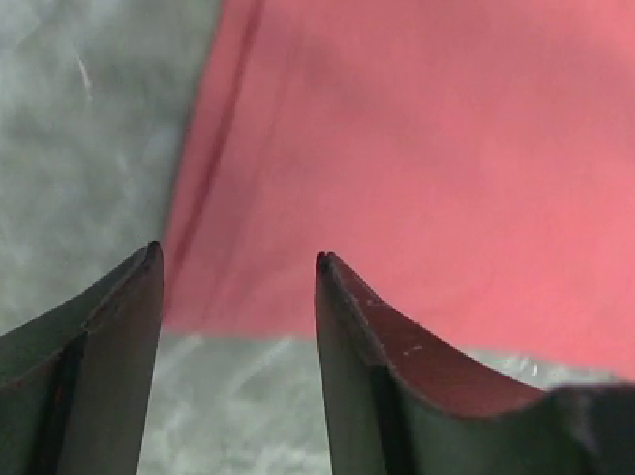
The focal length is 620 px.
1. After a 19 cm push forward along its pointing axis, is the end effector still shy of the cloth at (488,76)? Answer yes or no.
no
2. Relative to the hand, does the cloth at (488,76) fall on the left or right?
For the cloth at (488,76), it's right.
